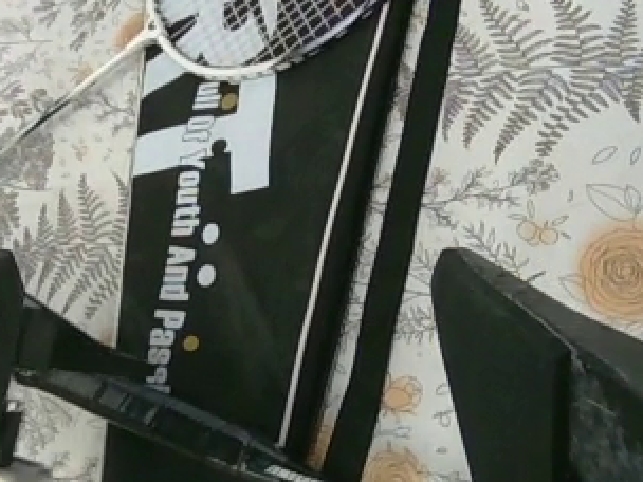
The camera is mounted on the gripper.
[request] Find the depth of the spot at pixel (159, 343). In mm, please. Return JSON.
[reply] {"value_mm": 460}
[request] Depth-wise, the spot at pixel (271, 1) or the spot at pixel (53, 56): which comes first? Return JSON.
[reply] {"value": "spot at pixel (271, 1)"}
[request] What depth does the camera see the spot at pixel (56, 70) at, in mm? Return JSON.
[reply] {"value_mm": 606}
[request] Tell me the distance from the viewpoint to the spot at pixel (396, 404). In mm, please. Return JSON.
[reply] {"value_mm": 408}
[request] Find the distance between the spot at pixel (396, 404) and the spot at pixel (240, 398). In mm, please. Return JSON.
[reply] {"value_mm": 80}
[request] From where this photo was taken, how far away is the spot at pixel (240, 398), in mm? Return JSON.
[reply] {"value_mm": 430}
[request] From the spot at pixel (271, 1), how far is the spot at pixel (53, 56), in mm? Return JSON.
[reply] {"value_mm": 202}
